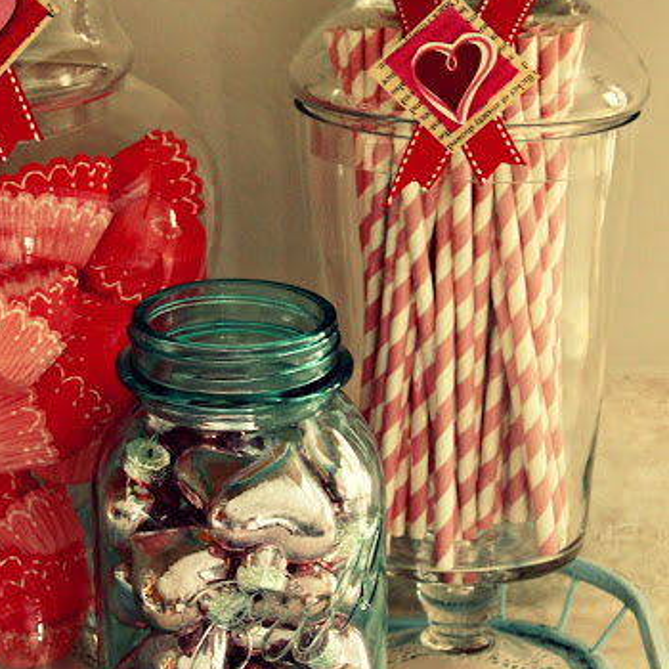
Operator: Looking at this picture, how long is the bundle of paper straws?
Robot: About 18.8 centimetres
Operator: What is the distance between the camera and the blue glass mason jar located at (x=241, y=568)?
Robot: About 79.4 centimetres
